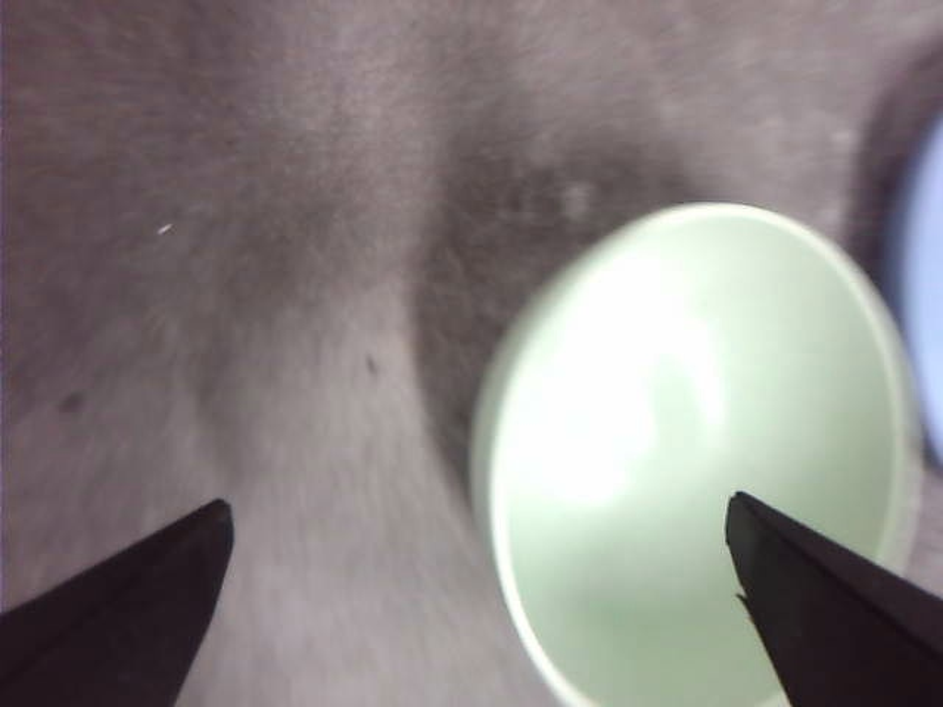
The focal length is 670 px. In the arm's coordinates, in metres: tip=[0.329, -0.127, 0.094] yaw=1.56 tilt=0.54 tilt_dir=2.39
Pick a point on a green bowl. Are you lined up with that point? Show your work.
Green bowl: pixel (693, 458)
Where the gripper would land: (390, 465)
Offset right in the image ~ 0.098 m
Offset up in the image ~ -0.002 m
Image right, in the arm's axes = (cos(yaw), sin(yaw)) = (cos(1.56), sin(1.56)) = (0.011, 1.000)
Image up, in the arm's axes = (-sin(yaw), cos(yaw)) = (-1.000, 0.011)
Move = offset right * image right + offset up * image up = 0.098 * (0.011, 1.000) + (-0.002) * (-1.000, 0.011) = (0.003, 0.098) m
Target = tip + move = (0.329, -0.127) + (0.003, 0.098) = (0.332, -0.029) m
Distance to move = sqrt(0.003**2 + 0.098**2) = 0.098 m
Lined up (within 0.02 m)? 0.098 >= 0.02, so no
